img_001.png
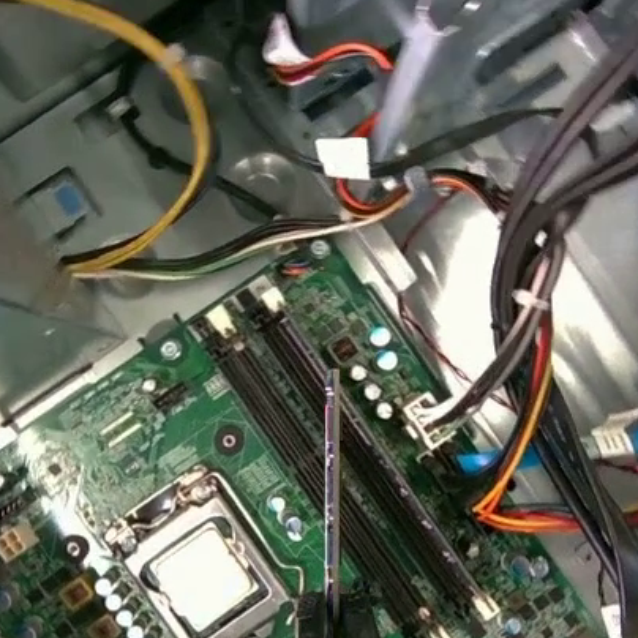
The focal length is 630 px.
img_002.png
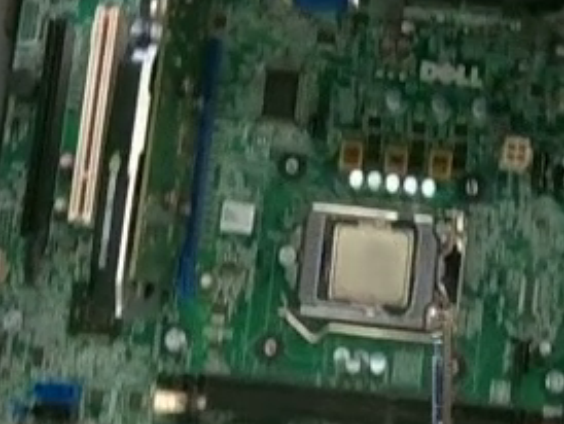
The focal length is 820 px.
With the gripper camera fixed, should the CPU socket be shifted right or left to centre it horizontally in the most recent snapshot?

Left.

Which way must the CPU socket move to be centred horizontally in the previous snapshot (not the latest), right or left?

Right.

